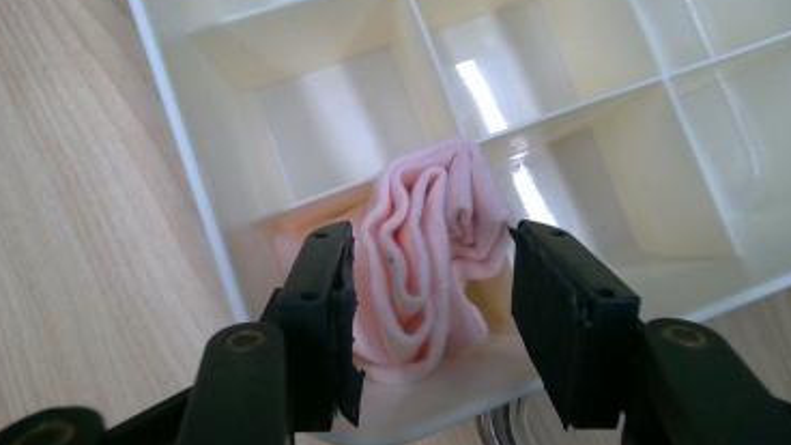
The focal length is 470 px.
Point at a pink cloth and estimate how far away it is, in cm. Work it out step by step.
Position in the image: (430, 235)
Edge pixels: (417, 151), (440, 363)
Size in the image = √((440 - 417)² + (363 - 151)²) = 213 px
True size ≈ 5.6 cm
Distance = focal length × true size / size in the image = 470 × 5.6 / 213 = 12.4 cm
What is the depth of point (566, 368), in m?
0.074
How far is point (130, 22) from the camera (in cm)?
18.2
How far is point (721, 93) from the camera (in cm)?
18.7
